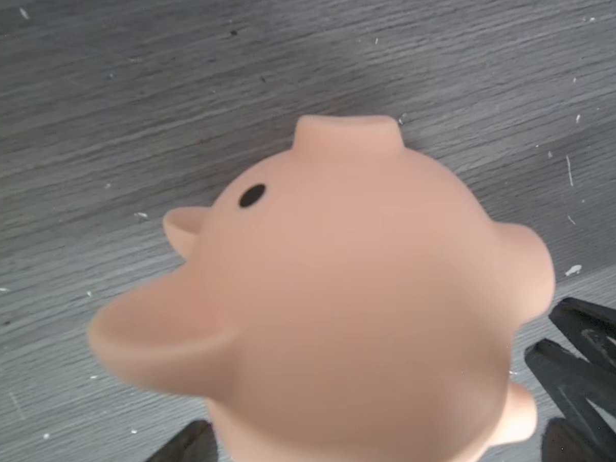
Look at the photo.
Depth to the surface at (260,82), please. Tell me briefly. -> Maybe 14.6 cm.
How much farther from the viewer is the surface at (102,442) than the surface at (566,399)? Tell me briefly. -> The surface at (102,442) is farther by 7.6 cm.
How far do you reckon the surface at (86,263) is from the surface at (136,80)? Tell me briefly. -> Approximately 7.3 cm.
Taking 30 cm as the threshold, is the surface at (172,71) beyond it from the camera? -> no
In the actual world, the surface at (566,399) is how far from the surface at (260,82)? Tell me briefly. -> Roughly 16.4 cm.
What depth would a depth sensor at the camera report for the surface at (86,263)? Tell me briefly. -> Looks like 16.2 cm.
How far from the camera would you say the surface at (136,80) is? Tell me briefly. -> It's about 14.5 cm away.
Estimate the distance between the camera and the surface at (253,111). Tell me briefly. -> It's roughly 14.9 cm from the lens.
